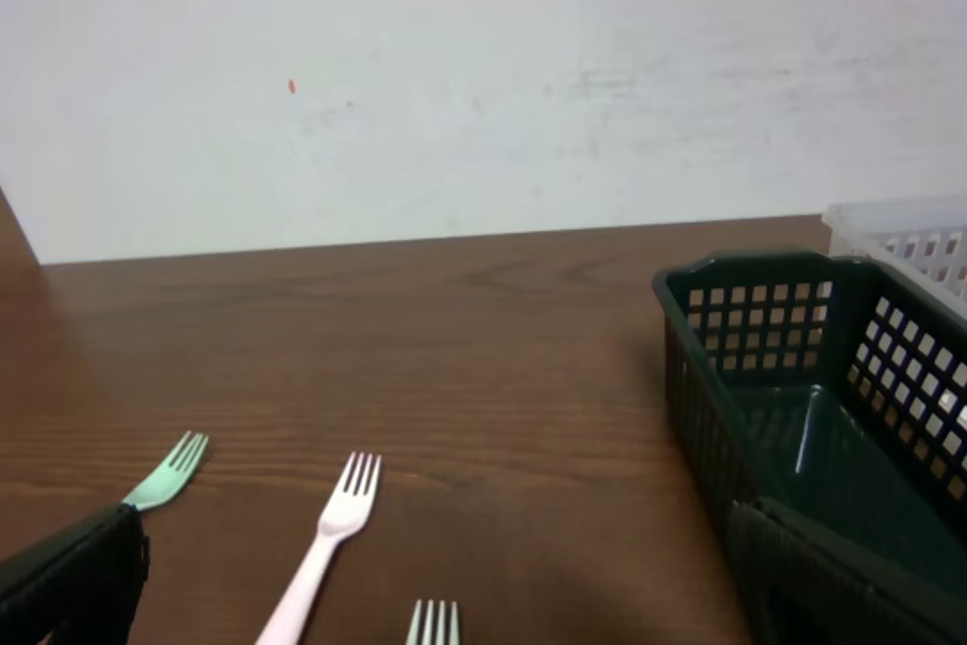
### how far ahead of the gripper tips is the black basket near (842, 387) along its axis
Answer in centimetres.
About 22.3 cm.

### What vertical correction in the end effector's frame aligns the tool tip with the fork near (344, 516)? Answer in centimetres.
15.8 cm down.

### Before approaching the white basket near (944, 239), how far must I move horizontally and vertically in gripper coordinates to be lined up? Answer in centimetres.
32.0 cm right and 4.2 cm down.

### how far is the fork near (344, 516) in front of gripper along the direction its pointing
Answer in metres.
About 0.163 m.

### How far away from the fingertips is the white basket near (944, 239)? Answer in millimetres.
About 433 mm.

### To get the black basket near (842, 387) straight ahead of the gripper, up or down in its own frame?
Down.

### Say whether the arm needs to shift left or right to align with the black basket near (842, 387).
Right.

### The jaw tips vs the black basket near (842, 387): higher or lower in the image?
Lower.

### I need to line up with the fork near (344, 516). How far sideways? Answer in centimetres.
5.6 cm left.

